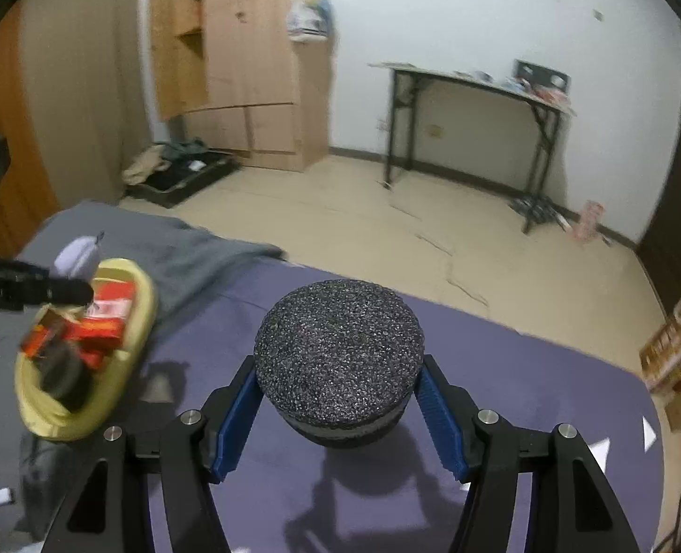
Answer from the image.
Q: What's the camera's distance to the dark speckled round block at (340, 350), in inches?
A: 4 inches.
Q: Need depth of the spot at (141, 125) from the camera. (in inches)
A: 75 inches.
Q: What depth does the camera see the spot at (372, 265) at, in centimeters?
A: 122 centimeters.
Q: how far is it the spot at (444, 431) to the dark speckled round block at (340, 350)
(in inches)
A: 2 inches.
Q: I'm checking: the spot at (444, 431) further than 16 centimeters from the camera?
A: No.
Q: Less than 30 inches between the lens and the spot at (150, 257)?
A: Yes.
